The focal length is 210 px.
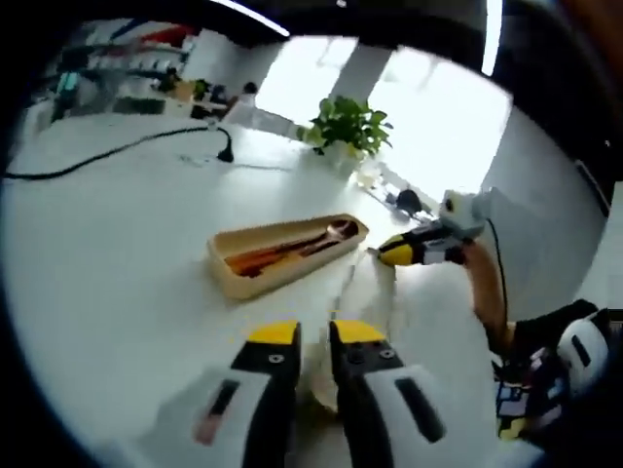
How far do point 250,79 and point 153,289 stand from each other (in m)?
4.78

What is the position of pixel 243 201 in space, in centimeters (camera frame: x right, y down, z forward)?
(-9.7, -3.9, 25.2)

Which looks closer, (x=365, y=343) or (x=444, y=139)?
(x=365, y=343)

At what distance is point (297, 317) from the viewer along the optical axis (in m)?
0.14

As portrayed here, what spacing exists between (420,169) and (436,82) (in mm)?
1235

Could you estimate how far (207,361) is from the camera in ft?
0.26

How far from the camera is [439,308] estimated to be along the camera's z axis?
24.5cm

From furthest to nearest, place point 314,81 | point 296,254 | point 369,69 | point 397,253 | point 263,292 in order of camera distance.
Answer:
point 314,81 → point 369,69 → point 397,253 → point 296,254 → point 263,292

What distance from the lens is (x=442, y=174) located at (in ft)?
6.47

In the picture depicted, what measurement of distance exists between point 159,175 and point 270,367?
269 millimetres

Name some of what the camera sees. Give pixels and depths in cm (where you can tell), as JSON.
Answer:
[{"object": "potted plant", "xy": [348, 124], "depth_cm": 81.7}, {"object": "brown wooden spoon", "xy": [329, 234], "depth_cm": 24.9}, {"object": "clear lid", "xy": [369, 292]}, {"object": "tan cutlery case", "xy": [237, 268]}, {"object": "black cable", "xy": [117, 151]}]

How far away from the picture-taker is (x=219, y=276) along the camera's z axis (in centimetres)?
12.3

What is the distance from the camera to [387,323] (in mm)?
174

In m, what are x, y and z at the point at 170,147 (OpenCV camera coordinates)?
(-0.290, -0.164, 0.299)

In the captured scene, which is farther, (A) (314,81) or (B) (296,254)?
(A) (314,81)

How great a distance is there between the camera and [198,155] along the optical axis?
0.32 metres

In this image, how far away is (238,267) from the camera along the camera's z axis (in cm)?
13.8

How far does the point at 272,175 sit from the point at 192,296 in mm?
329
